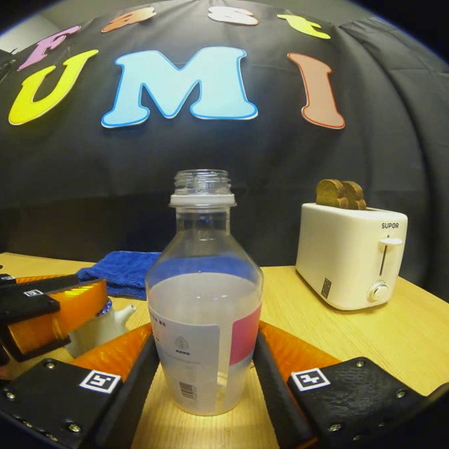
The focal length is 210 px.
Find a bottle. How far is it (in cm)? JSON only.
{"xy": [203, 276], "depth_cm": 9.0}
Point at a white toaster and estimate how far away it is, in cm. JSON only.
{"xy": [352, 239], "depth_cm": 22.6}
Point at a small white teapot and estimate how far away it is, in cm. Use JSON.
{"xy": [102, 328], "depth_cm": 16.3}
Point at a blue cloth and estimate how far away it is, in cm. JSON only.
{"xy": [123, 267], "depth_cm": 37.3}
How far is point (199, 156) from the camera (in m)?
0.415
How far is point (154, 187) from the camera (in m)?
0.427
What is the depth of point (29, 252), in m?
0.491
